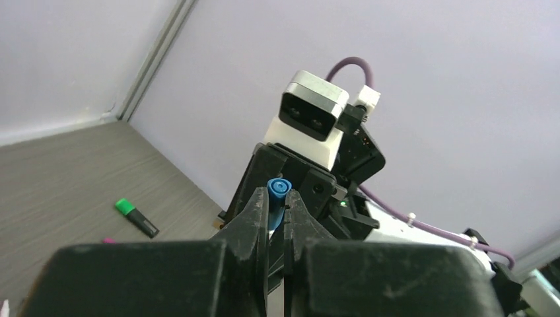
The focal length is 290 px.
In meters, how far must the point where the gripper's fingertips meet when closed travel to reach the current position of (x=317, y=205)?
0.07

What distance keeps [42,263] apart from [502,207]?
92.3 cm

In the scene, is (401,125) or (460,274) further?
(401,125)

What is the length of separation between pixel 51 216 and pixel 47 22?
33.1 cm

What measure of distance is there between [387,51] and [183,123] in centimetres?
55.6

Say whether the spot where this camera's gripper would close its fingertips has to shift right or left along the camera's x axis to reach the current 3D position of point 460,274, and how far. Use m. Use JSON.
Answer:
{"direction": "right", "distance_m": 0.023}

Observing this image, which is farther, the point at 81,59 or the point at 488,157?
the point at 488,157

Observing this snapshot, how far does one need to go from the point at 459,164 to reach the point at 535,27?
0.977ft

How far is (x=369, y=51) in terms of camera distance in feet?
2.08

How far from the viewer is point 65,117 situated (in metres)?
0.66

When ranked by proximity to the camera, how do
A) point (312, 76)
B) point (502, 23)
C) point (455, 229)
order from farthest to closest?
point (455, 229)
point (502, 23)
point (312, 76)

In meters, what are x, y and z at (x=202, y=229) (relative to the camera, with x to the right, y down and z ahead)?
(-0.193, 0.173, 0.712)

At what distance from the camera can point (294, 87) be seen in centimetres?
19.4

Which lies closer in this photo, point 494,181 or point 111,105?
point 494,181

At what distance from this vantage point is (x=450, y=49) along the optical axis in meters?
0.59

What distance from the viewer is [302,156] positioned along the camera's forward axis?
22.8cm

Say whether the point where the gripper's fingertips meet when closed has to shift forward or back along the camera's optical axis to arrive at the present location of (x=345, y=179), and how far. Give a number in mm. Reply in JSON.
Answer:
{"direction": "forward", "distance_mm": 151}

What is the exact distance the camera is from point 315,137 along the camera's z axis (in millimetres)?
221

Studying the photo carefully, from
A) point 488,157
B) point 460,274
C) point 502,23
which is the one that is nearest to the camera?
point 460,274

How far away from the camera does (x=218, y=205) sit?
0.82 metres

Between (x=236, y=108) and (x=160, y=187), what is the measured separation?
28.1cm

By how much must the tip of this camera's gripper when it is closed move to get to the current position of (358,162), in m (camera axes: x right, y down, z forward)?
(0.082, -0.015, 0.142)

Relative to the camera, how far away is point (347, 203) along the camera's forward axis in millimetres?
327

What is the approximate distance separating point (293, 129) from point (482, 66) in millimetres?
575

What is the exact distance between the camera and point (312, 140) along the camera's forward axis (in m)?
0.22

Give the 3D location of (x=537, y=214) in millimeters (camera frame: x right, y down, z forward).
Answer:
(593, 126, 648)

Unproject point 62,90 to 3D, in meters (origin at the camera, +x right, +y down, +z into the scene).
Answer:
(-0.460, -0.147, 0.597)
